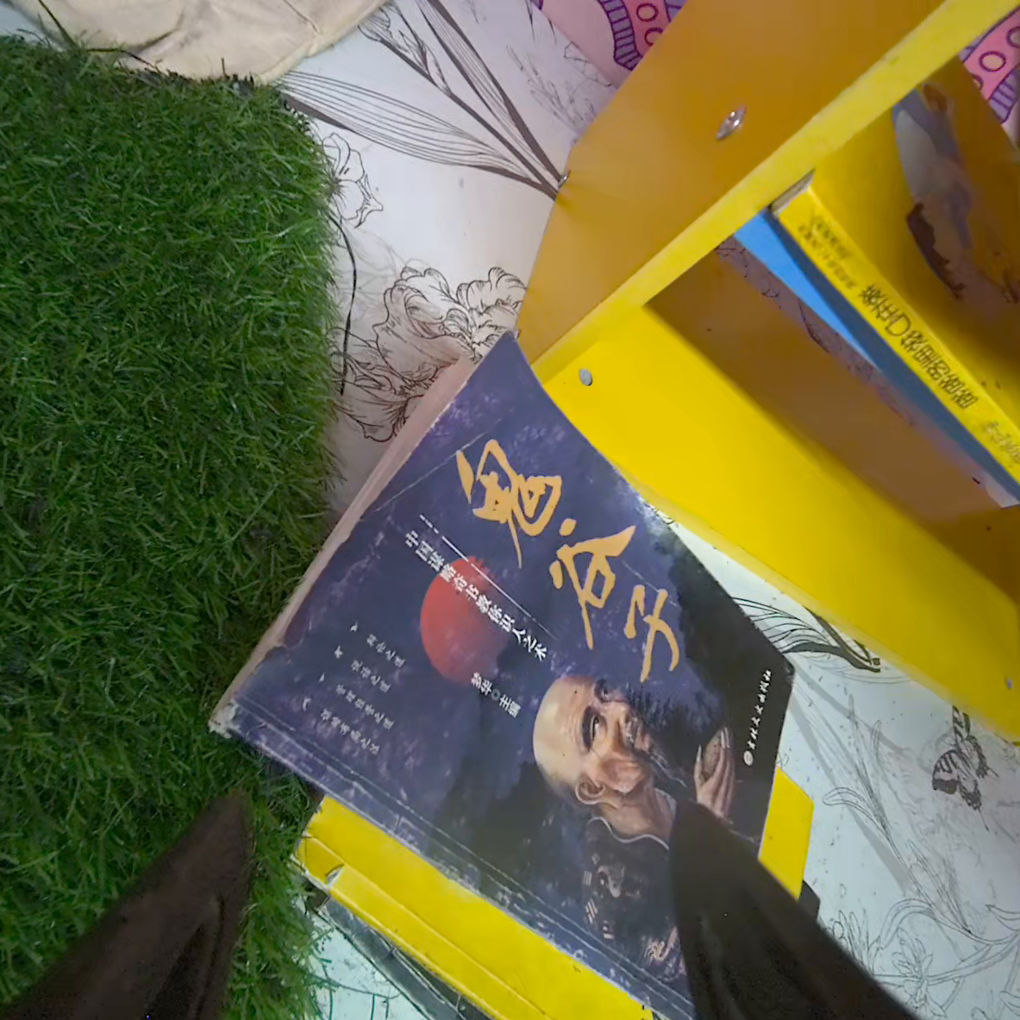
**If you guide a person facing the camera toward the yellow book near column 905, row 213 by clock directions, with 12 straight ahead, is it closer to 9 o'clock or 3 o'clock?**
9 o'clock

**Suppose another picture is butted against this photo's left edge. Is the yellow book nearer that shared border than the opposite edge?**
no

